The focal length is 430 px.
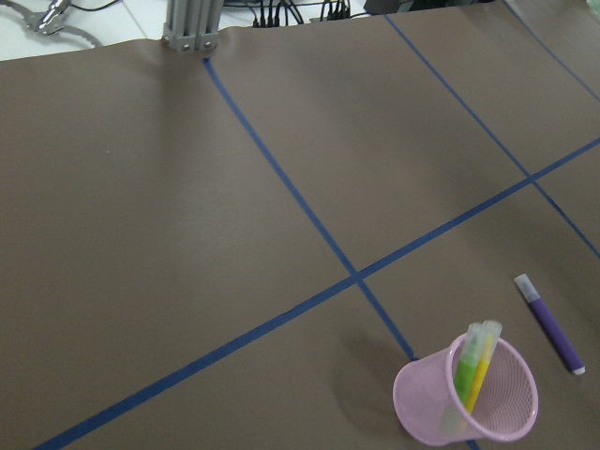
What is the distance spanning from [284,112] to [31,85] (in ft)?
0.973

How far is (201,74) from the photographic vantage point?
0.571 metres

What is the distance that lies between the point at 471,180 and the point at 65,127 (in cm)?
53.9

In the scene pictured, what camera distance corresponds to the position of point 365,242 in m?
0.522

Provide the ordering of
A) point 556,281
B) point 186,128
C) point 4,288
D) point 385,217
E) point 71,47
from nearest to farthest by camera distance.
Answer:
point 4,288
point 186,128
point 385,217
point 556,281
point 71,47

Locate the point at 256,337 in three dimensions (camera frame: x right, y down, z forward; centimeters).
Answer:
(-4.2, 10.6, 42.1)

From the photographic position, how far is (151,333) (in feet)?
1.281

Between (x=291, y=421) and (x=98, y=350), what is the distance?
0.179m

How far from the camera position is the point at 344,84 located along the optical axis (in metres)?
0.661

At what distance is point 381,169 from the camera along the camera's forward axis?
594 mm

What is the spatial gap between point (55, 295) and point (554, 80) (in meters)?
0.979

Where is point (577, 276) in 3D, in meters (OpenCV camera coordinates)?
(0.396, 0.070, 0.619)

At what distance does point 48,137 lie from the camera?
453 millimetres

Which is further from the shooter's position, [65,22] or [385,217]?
[65,22]

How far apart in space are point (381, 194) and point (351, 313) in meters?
0.178

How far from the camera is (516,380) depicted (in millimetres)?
390

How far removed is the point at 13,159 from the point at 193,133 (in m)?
0.186

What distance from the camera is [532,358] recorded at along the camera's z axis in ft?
1.703

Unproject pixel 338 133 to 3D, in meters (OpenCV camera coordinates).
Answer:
(0.054, -0.129, 0.602)

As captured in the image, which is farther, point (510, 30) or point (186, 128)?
point (510, 30)

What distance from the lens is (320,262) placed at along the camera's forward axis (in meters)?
0.487

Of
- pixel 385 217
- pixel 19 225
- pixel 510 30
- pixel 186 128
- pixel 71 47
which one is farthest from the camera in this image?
pixel 510 30

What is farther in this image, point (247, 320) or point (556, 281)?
point (556, 281)
